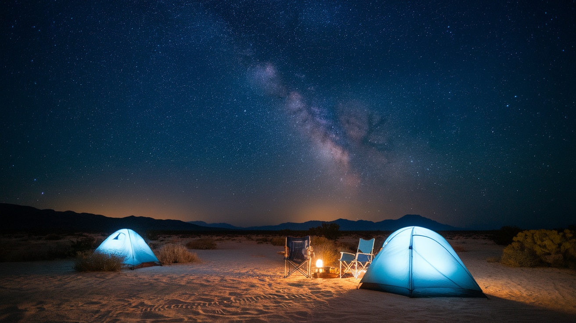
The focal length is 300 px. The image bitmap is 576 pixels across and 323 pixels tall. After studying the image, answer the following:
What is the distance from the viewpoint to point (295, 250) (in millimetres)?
8883

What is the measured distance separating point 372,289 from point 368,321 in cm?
247

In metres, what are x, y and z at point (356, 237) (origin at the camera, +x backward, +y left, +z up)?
(-37.94, -8.70, -9.65)

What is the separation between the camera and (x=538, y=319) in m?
4.66

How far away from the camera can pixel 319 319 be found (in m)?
4.43

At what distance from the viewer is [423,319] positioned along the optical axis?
4.55 metres

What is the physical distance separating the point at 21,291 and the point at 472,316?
8342 millimetres

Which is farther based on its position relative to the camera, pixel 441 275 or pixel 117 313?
pixel 441 275

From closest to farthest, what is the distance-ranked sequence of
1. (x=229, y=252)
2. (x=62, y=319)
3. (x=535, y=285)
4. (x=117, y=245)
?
(x=62, y=319) < (x=535, y=285) < (x=117, y=245) < (x=229, y=252)

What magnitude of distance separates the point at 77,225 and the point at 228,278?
91398 mm

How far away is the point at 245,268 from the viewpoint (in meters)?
10.3

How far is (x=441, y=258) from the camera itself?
6.52m

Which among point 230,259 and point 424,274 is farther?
point 230,259

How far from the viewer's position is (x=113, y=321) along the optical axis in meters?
4.18

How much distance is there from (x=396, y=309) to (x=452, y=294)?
1.91m

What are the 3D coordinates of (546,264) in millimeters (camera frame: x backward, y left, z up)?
(-10828, -9397, -3760)

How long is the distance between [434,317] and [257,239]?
27.1m

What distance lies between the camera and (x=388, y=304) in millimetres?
5406

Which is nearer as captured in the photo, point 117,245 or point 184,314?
point 184,314

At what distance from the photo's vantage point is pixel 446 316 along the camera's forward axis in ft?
15.6

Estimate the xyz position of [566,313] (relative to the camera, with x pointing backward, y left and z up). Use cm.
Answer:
(-508, -475, -259)

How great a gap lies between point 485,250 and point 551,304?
53.4 ft

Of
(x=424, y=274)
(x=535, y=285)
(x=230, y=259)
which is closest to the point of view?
(x=424, y=274)
